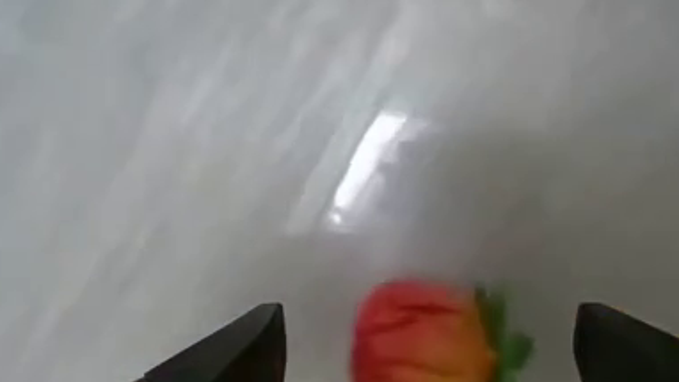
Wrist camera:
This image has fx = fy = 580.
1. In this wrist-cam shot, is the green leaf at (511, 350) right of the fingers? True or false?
True.
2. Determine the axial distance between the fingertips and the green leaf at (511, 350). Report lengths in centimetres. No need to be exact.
2 cm.
